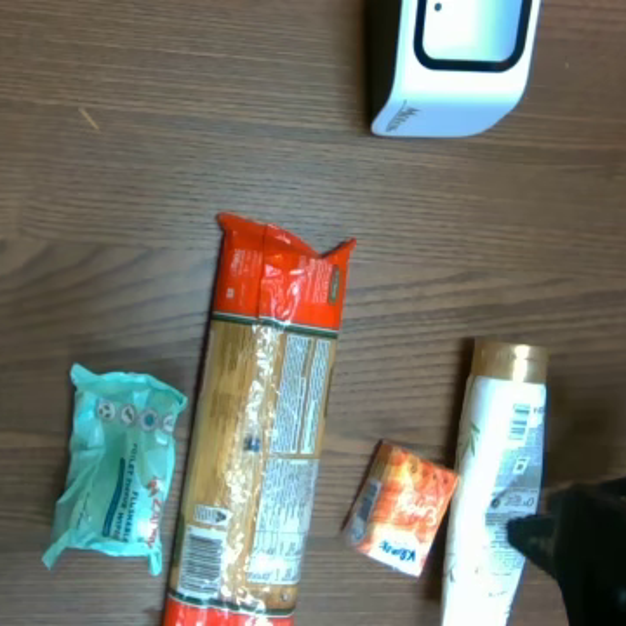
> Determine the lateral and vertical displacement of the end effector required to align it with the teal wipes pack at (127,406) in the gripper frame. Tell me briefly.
Move 7.5 centimetres to the left and 13.5 centimetres down.
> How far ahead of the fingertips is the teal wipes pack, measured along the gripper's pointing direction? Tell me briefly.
Still 22.1 centimetres.
